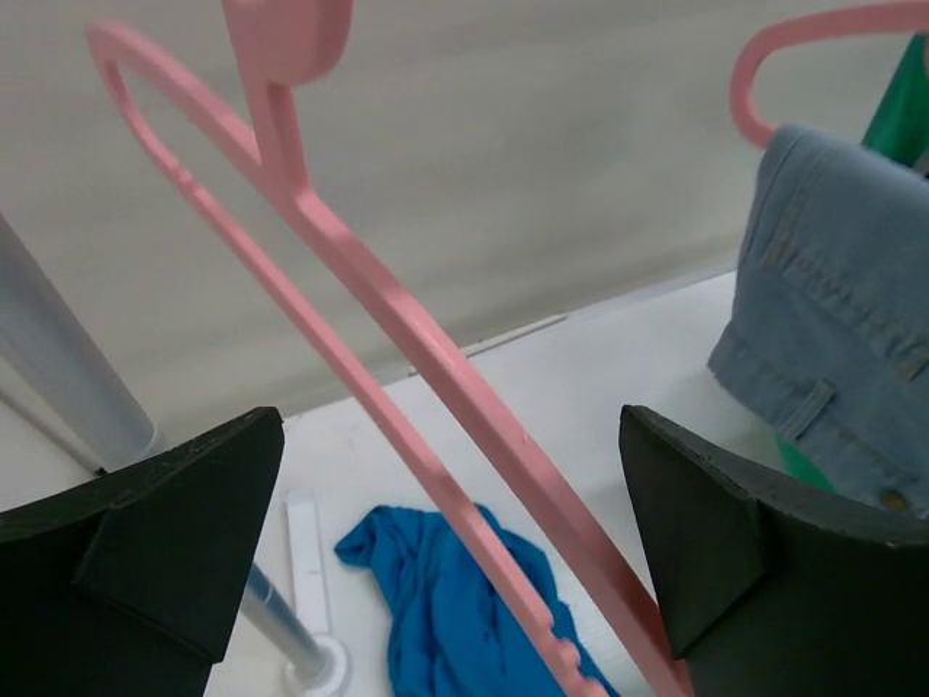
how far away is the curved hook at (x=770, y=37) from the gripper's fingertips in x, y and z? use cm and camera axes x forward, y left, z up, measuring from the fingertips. [22.8, -20.8, 23.1]
